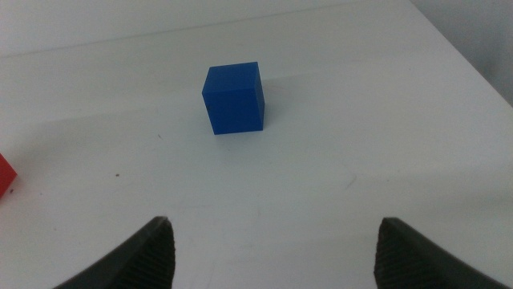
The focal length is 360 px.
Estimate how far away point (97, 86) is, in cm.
50.7
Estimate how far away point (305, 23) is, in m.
0.556
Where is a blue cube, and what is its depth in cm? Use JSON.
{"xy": [232, 92], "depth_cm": 33.3}
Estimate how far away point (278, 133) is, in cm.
35.3
